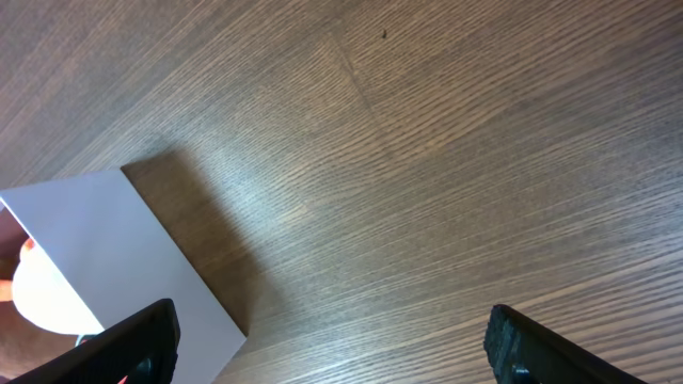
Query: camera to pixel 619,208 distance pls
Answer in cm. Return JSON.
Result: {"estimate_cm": 20.5}
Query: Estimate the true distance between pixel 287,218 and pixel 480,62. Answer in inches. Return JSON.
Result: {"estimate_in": 6.7}
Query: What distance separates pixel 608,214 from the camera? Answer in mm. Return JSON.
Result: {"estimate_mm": 207}
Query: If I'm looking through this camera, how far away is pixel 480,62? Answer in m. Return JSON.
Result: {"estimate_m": 0.208}
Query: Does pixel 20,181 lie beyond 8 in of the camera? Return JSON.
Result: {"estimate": true}
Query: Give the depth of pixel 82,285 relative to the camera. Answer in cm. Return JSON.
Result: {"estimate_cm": 22.1}
